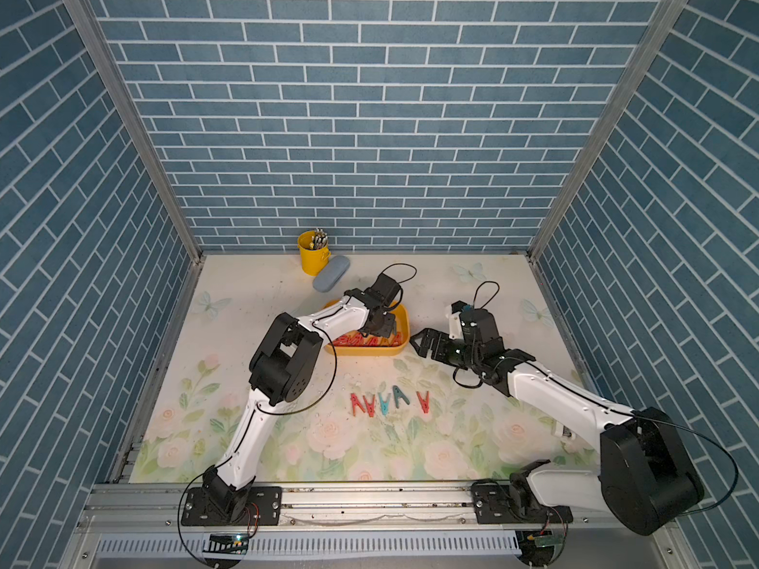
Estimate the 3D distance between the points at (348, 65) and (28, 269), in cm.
75.8
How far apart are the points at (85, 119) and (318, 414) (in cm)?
83.4
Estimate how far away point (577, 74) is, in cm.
83.4
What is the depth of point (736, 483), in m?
0.420
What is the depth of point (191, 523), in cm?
73.0
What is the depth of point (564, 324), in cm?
111.1
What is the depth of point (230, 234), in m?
1.211
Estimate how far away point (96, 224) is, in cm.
78.4
